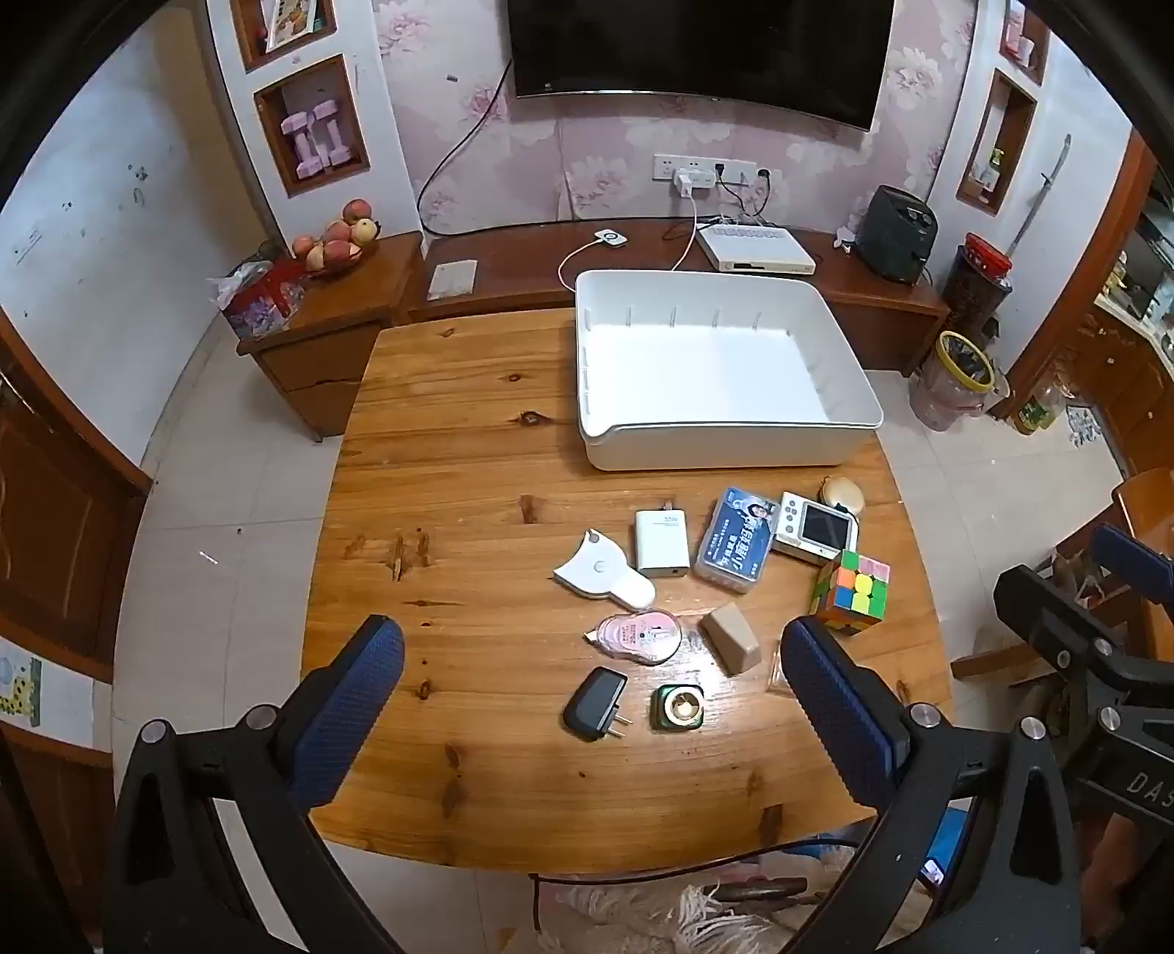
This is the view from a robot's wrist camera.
Tell me how far into the scene the pink tape dispenser sits, measured from the camera.
A: 681 mm B: 351 mm
Answer: B
Quick one: is the white charger at 662,541 under 81 mm wide?
A: Yes B: No
Answer: A
Is the white charger at 662,541 nearer to the camera than the white bin, or the other way round?
A: the white charger B: the white bin
Answer: A
Estimate the actual length of the pink tape dispenser.
A: 45 mm B: 73 mm
Answer: B
